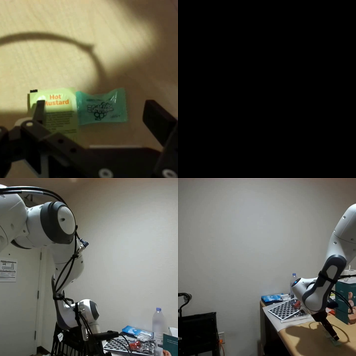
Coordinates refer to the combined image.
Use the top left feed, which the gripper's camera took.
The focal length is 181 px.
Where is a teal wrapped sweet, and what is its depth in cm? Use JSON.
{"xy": [103, 108], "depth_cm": 19.2}
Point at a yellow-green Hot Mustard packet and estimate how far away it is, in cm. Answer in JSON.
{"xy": [60, 118], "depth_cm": 17.8}
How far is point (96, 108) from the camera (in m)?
0.193
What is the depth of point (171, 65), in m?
0.218
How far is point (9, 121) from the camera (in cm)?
19.4
